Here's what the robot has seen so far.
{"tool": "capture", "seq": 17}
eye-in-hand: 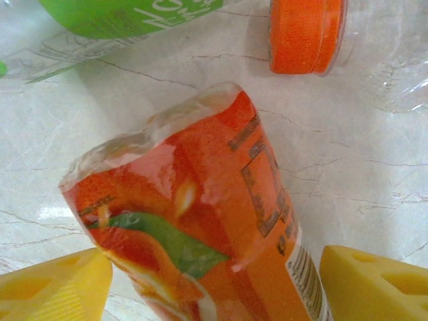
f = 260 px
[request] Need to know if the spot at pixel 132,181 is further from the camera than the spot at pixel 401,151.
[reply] No.
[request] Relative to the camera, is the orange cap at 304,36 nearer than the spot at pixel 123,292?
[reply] Yes.
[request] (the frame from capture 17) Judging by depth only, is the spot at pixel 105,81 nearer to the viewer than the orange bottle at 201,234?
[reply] No.
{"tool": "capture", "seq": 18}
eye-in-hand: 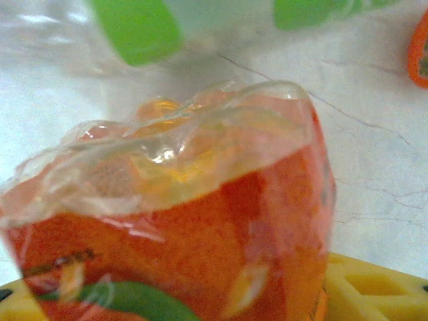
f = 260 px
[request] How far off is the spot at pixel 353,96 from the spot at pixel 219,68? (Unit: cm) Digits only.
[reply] 5.2
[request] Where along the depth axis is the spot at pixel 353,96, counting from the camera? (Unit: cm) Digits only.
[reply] 9.9
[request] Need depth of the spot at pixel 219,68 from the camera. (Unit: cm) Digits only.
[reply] 9.7
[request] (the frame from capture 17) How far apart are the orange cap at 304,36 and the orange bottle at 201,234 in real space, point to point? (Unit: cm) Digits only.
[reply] 6.3
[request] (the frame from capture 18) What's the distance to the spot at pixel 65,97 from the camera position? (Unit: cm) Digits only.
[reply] 10.0
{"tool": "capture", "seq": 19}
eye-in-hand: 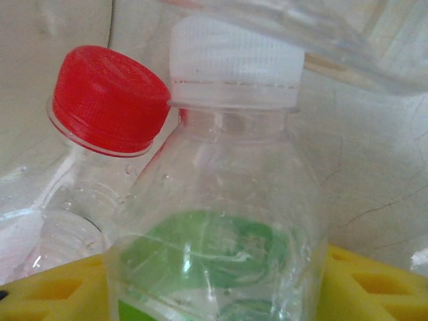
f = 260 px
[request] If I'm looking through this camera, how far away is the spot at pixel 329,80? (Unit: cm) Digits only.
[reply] 8.2
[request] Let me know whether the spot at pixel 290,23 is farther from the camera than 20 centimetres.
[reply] No.
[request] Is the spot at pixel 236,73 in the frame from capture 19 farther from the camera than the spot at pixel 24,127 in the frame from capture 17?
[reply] No.
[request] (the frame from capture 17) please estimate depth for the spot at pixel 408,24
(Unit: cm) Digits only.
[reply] 10.5
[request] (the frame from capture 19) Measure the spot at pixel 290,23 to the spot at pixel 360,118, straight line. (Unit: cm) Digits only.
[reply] 3.6
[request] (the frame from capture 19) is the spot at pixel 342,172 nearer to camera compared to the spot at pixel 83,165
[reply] Yes.
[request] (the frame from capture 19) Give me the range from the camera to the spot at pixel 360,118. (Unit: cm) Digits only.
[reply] 8.1
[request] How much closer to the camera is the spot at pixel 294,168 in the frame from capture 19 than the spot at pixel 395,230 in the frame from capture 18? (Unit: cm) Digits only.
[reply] 2.9
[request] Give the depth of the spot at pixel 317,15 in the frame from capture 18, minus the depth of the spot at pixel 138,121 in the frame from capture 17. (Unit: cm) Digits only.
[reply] -2.3
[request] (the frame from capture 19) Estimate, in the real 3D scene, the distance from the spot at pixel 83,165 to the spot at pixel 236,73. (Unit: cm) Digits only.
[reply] 10.5
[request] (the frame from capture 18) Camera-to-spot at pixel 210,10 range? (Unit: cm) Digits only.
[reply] 9.1
